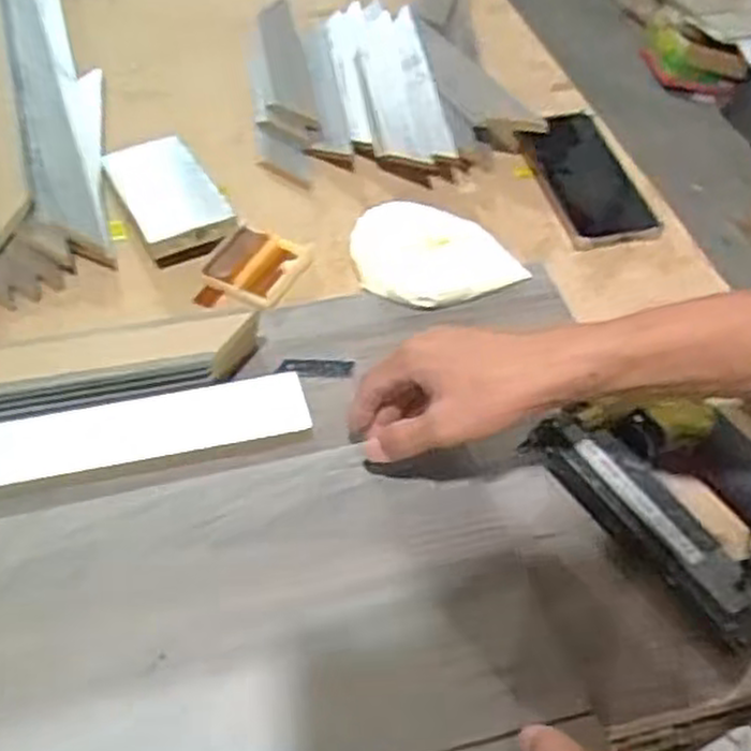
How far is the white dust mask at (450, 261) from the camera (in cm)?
66.0
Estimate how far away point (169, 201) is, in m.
0.701
